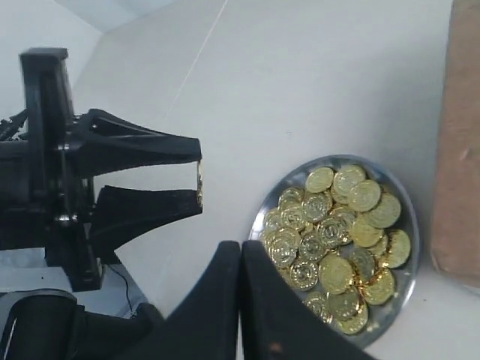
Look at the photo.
Query: side-to-side offset of the gold coin at <364, 195> from fingertips
Answer in mm. Count left as positive.
Result: -125
Query: Is the separation between the plate at <382, 316> and the tool tip below 400 millimetres?
Result: yes
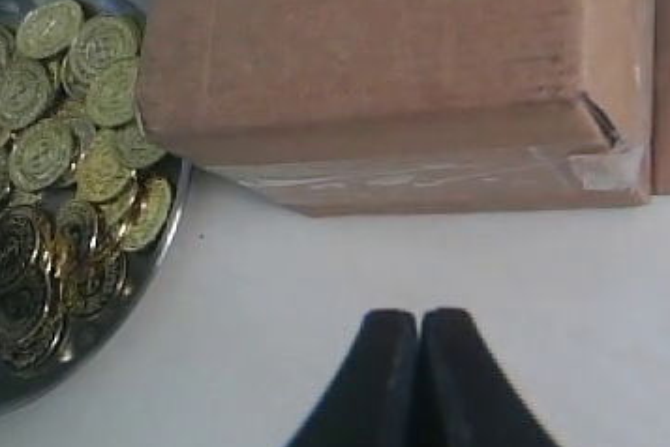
Query: side-to-side offset of the gold coin at <47, 30> from fingertips
Answer in mm. Positive means left.
Result: 168
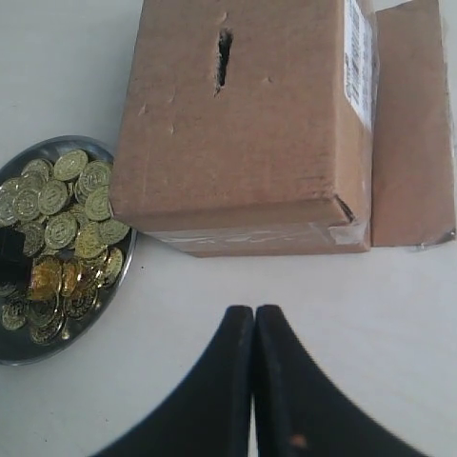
Query: side-to-side offset of the gold coin at <69, 164> from fingertips
Answer in mm. Count left as positive.
Result: 163
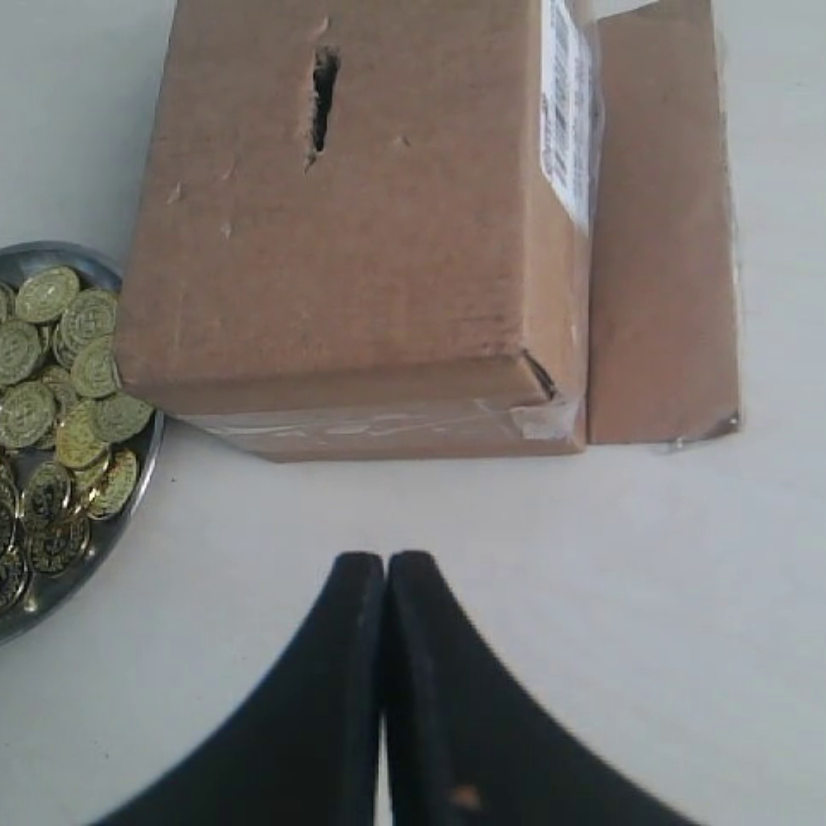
Query: side-to-side offset of the gold coin at <52, 288> from fingertips
Answer in mm. Use signs: + is left.
Result: 161
